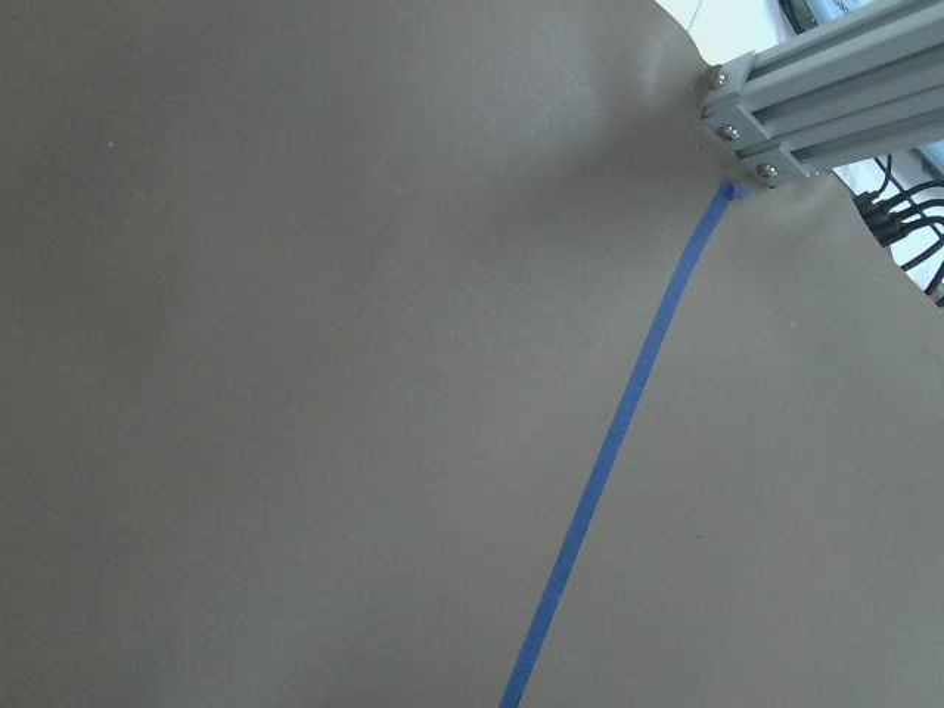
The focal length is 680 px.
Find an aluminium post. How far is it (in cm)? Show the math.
Location: (797, 87)
Opposite edges: (815, 29), (849, 162)
Span in the image = sqrt((849 - 815)**2 + (162 - 29)**2) = 137 px
True span ~ 6.6 cm
Depth = focal length * true span / span in the image = 680 * 6.6 / 137 = 32.8 cm
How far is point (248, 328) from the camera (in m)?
0.249
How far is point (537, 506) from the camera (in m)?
0.307
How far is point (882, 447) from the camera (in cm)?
43.0
